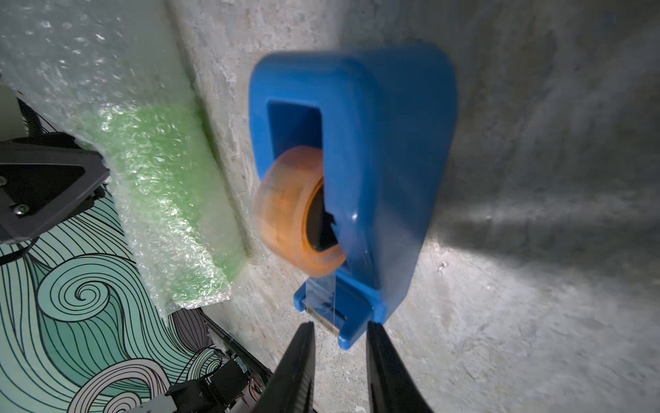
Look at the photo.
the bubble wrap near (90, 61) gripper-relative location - Left by 16 centimetres / up by 10 centimetres / forward by 11 centimetres
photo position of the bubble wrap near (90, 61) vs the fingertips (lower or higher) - Higher
